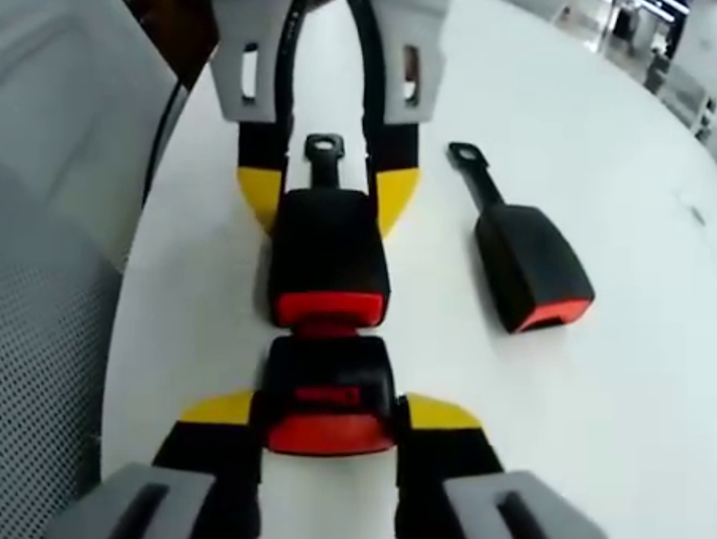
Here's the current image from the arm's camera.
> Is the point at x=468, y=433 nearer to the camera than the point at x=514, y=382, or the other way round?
The point at x=468, y=433.
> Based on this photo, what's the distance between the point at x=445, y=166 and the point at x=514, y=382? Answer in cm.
Around 15.7 cm.
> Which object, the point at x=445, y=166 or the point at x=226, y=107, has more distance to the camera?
The point at x=445, y=166 is more distant.
